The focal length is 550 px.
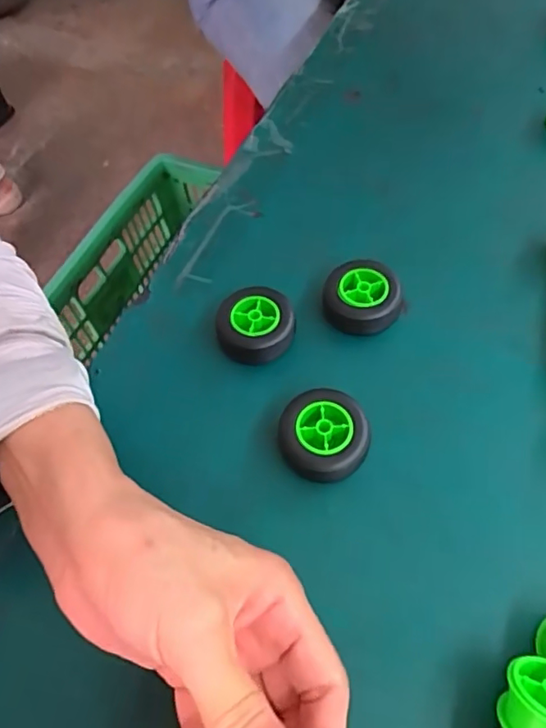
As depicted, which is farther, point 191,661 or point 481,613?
point 481,613

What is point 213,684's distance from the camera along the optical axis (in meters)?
0.20

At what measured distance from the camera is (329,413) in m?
0.31

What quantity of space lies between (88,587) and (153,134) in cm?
171.8

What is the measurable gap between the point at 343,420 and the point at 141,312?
0.532 ft

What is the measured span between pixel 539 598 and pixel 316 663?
0.413ft

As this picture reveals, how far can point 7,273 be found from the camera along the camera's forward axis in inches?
12.07

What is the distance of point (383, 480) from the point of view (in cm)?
32.0

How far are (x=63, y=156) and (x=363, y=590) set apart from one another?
5.984ft

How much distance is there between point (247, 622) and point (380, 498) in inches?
4.73

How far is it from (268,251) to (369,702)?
0.940 ft

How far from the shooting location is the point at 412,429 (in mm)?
338

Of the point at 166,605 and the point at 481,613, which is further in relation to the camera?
the point at 481,613

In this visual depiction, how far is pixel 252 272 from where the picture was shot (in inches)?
15.52

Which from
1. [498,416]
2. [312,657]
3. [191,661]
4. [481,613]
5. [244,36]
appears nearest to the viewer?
[191,661]

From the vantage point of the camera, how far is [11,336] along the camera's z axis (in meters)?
0.28

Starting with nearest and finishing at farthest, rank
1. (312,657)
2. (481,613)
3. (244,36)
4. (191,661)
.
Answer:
(191,661) → (312,657) → (481,613) → (244,36)

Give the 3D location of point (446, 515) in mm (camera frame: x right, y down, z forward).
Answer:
(92, 80, 306)

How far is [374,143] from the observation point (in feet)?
1.58

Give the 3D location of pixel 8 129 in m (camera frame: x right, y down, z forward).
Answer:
(-0.887, -0.788, 1.775)

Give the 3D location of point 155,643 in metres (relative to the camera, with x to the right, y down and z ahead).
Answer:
(-0.042, 0.098, 0.201)

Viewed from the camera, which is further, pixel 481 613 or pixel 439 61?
pixel 439 61

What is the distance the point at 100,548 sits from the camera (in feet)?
0.68
